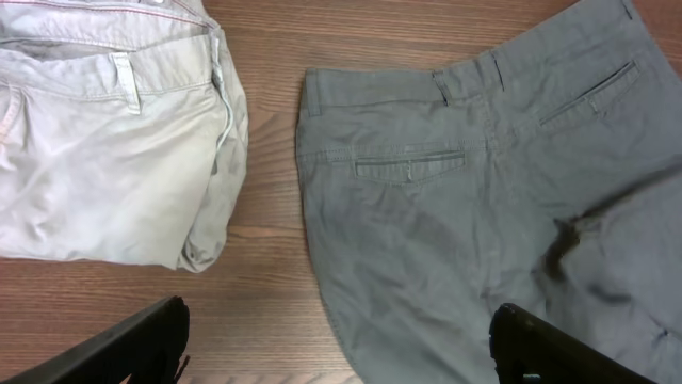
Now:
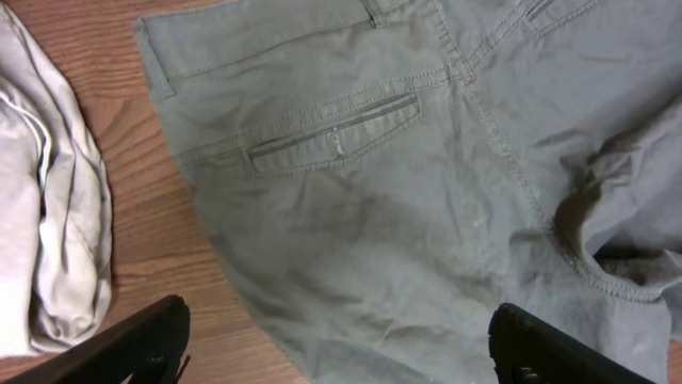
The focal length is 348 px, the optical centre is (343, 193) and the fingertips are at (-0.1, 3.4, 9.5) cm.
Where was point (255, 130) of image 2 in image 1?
[362, 148]
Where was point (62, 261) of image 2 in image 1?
[214, 204]
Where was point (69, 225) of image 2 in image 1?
[227, 182]
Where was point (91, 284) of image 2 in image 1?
[222, 227]
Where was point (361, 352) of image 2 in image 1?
[394, 332]
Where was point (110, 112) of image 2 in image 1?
[262, 119]
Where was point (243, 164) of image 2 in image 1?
[350, 168]
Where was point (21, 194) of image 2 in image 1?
[209, 153]
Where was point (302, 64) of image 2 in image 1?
[400, 116]
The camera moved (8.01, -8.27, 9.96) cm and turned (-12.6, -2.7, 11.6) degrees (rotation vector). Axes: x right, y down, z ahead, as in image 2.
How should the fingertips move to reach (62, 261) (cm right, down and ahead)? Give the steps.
Same point in image 1: (214, 204)
Lens distortion: small
Corrected for the turn = (214, 204) rotated by (12.6, 2.7, -11.6) degrees = (228, 152)
Parallax in x = 228 − 62 = 166 px
Pixels from centre = 228 − 343 = -115 px
Depth = (focal length × move right − pixels from centre × move ahead) ÷ parallax = (348 × 8.01 − (-115) × 9.96) ÷ 166 = (2787.48 − (-1145.4)) ÷ 166 = 3932.88 ÷ 166 = 23.7 cm
Right of the camera ≈ -19.4 cm
Down from the camera ≈ 4.8 cm
From the fingertips = (right, down, depth) − fingertips = (-19.4, 4.8, 23.7) − (-0.1, 3.4, 9.5) = (-19.3, 1.4, 14.2) cm
Between the fingers? no
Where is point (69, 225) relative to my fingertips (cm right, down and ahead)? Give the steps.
Same point in image 1: (227, 182)
Lens distortion: small
Corrected for the turn = (227, 182) rotated by (12.6, 2.7, -11.6) degrees = (235, 127)
Parallax in x = 235 − 69 = 166 px
Pixels from centre = 235 − 343 = -108 px
Depth = (focal length × move right − pixels from centre × move ahead) ÷ parallax = (348 × 8.01 − (-108) × 9.96) ÷ 166 = (2787.48 − (-1075.68)) ÷ 166 = 3863.16 ÷ 166 = 23.3 cm
Right of the camera ≈ -18.6 cm
Down from the camera ≈ 2.2 cm
From the fingertips = (right, down, depth) − fingertips = (-18.6, 2.2, 23.3) − (-0.1, 3.4, 9.5) = (-18.5, -1.2, 13.8) cm
Between the fingers? no
